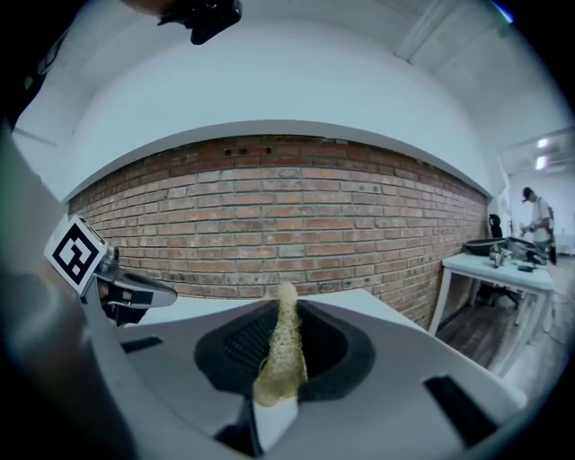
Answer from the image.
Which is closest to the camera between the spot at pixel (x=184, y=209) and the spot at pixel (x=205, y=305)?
The spot at pixel (x=205, y=305).
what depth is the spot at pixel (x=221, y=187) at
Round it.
55 cm.
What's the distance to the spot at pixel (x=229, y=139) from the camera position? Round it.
55 cm.
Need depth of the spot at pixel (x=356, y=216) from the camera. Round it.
61 cm.
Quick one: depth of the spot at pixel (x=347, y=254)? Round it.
61 cm.
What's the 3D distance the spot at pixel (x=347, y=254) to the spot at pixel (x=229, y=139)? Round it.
79 cm.
